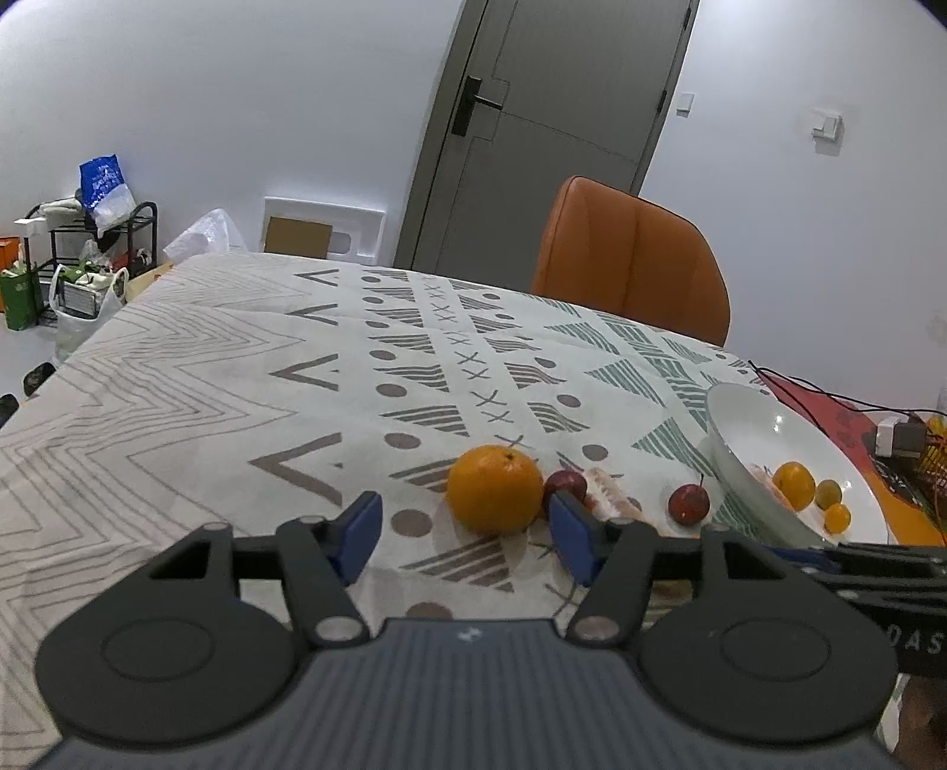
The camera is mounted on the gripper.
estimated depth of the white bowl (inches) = 13
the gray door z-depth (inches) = 52
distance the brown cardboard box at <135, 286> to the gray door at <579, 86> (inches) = 70
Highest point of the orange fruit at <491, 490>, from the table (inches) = 1
